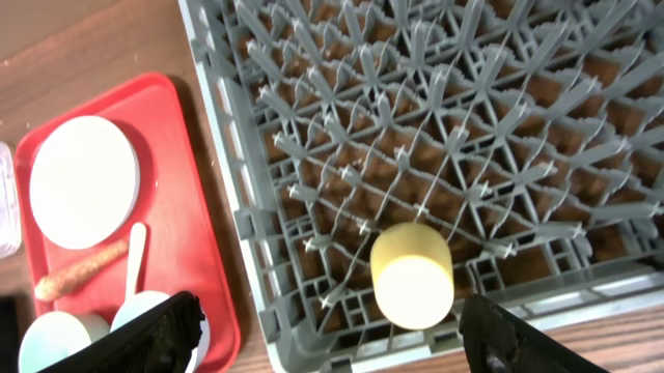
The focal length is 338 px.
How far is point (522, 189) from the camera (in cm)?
33.3
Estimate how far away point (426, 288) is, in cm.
23.7
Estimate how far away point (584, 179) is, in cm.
33.3
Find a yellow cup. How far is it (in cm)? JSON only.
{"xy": [412, 274], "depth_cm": 24.0}
